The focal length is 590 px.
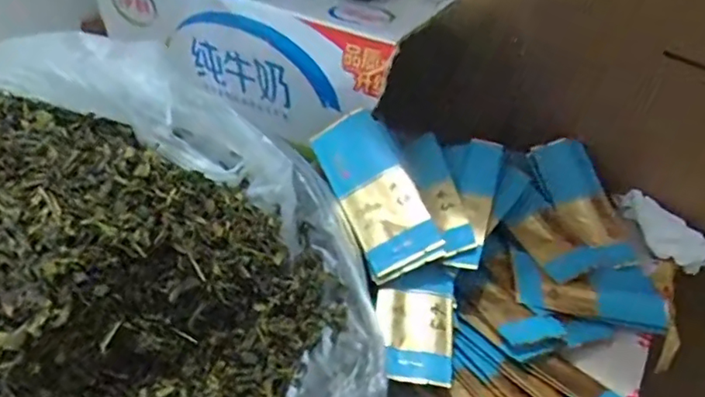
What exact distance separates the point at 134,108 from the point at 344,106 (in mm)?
185

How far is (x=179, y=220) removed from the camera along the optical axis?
1.085 ft

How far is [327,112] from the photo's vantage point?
51.8 centimetres

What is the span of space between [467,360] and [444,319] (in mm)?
34

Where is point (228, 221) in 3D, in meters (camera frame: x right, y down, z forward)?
(-0.074, 0.014, 0.357)

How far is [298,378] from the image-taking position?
0.354 m

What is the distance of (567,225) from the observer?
0.516m

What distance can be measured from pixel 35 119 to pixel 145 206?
0.108 metres

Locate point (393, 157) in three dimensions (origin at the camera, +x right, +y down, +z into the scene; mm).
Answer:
(32, -32, 459)

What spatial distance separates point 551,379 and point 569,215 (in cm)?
16.9

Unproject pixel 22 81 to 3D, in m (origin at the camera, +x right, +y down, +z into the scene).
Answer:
(-0.201, -0.071, 0.367)

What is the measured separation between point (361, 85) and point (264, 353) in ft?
0.735

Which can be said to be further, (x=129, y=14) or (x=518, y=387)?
(x=129, y=14)

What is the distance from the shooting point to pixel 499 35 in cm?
55.7

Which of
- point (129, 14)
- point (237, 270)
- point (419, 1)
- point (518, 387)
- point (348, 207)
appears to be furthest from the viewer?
point (129, 14)

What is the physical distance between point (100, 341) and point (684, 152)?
51.4 cm

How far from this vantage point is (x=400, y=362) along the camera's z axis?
1.288 feet

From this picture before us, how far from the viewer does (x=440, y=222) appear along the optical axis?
0.452 meters

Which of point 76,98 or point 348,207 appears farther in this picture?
point 348,207

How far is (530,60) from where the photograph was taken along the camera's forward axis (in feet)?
1.899

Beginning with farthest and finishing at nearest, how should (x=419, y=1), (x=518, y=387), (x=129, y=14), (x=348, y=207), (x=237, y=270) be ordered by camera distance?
(x=129, y=14)
(x=419, y=1)
(x=348, y=207)
(x=518, y=387)
(x=237, y=270)

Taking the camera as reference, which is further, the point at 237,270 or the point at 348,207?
the point at 348,207

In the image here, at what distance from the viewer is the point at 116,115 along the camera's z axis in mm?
377
